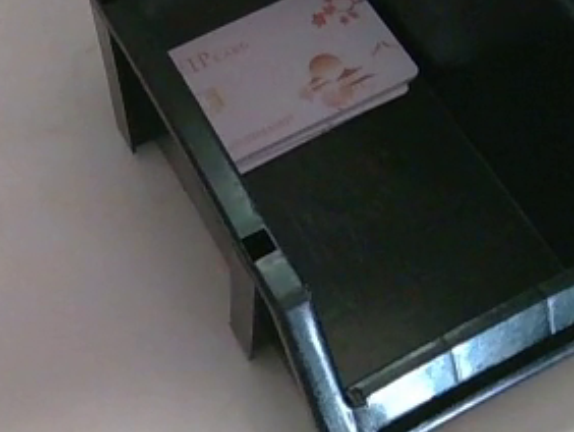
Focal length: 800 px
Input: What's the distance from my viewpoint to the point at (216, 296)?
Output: 278 millimeters
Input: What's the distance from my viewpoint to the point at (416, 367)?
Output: 222 millimeters
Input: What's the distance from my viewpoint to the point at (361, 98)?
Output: 304 millimeters
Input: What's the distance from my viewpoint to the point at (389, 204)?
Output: 293 millimeters
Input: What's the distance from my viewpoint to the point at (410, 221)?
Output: 291 millimeters
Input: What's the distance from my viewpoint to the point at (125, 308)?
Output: 273 millimeters
